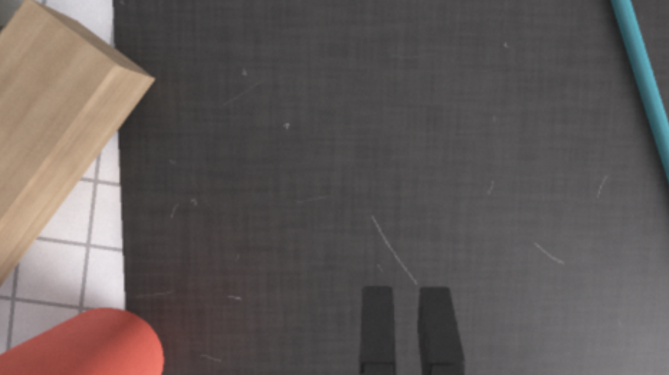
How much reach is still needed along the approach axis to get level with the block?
Along the gripper's pointing direction, the block lies ahead of the fingertips by 0.027 meters.
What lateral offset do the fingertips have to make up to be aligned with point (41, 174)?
The lateral shift required before the jaws line up with point (41, 174) is 0.123 meters to the left.
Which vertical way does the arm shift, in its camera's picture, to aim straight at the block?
For the jaws to point directly at the block, the camera frame direction is up.
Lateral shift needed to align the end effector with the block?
The TCP must translate sideways to align with the block, by 0.119 meters to the left.
